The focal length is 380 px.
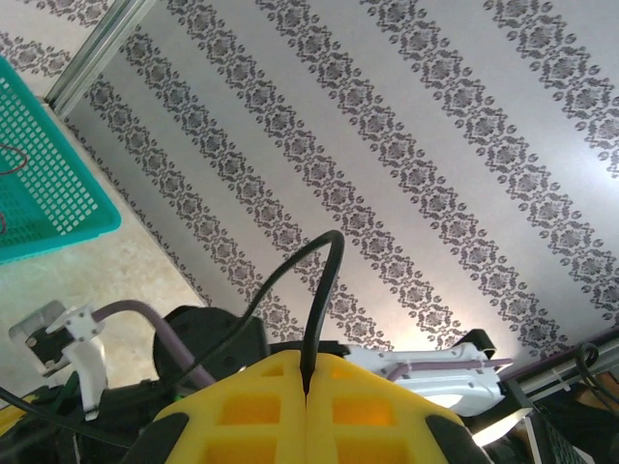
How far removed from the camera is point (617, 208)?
0.604m

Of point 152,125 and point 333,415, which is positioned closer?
point 333,415

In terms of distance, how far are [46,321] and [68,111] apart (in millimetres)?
752

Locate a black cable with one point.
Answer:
(324, 290)

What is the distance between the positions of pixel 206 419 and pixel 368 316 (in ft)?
2.378

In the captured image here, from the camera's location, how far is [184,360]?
22.8 cm

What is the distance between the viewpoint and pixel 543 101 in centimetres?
59.5

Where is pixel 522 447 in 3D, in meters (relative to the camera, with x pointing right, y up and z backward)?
(0.377, -0.364, -0.645)

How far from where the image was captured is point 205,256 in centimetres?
82.3

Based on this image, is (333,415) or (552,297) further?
(552,297)

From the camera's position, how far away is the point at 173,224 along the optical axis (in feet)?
2.710

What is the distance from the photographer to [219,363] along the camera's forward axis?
0.763 feet

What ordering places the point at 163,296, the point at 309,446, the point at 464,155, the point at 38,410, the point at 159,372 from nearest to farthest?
the point at 309,446
the point at 159,372
the point at 38,410
the point at 464,155
the point at 163,296

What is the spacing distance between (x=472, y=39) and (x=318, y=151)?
1.008 feet

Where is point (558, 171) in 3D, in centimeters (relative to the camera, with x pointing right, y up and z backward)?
(41.6, 10.4, -61.3)

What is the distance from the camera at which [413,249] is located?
70.6 cm

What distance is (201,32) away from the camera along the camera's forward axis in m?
0.713

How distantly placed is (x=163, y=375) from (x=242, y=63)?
0.631 m
